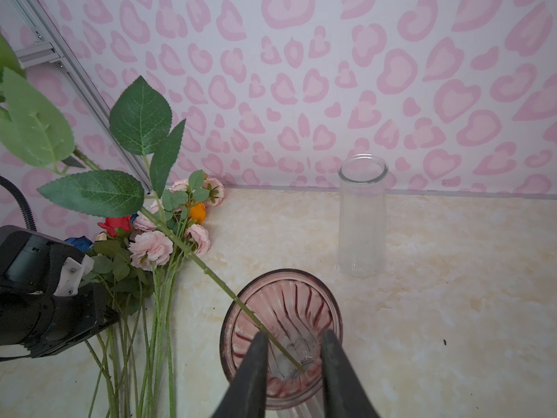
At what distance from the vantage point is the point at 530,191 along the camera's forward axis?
1.551ft

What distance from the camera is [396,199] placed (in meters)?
0.531

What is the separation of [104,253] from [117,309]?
110mm

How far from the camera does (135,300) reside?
1.636ft

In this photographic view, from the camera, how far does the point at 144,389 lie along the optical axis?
1.202ft

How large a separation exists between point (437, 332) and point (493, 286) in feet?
0.409

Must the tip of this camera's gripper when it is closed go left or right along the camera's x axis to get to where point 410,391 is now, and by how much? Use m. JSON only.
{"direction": "right", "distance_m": 0.169}

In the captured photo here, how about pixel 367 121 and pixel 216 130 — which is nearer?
pixel 367 121

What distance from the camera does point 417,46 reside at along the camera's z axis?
0.392 m

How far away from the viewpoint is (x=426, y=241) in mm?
437

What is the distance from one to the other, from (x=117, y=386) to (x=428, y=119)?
2.320ft

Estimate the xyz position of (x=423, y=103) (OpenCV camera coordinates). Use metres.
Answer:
(0.286, -0.193, 0.441)

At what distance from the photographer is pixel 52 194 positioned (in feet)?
0.508

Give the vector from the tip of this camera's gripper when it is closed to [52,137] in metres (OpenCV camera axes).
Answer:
(-0.144, -0.092, 0.059)

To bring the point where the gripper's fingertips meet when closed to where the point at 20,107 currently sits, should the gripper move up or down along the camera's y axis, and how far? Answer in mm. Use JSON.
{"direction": "up", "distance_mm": 106}

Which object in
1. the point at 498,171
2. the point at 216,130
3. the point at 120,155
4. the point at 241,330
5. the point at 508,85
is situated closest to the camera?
the point at 241,330

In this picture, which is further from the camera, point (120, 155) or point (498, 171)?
point (120, 155)

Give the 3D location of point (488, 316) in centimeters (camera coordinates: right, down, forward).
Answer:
(31.4, 15.0, 32.8)

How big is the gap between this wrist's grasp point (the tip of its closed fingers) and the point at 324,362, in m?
0.023

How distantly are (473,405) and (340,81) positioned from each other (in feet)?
1.709

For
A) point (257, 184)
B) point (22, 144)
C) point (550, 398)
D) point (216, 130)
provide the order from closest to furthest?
point (22, 144) < point (550, 398) < point (216, 130) < point (257, 184)

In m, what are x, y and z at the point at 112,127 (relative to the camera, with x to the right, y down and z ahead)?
(-0.121, -0.056, 0.180)

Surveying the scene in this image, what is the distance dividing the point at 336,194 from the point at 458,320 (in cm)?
34.3

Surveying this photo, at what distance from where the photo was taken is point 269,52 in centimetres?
48.1

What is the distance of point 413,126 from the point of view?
473 mm

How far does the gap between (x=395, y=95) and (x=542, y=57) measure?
212mm

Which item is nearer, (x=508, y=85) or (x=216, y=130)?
(x=508, y=85)
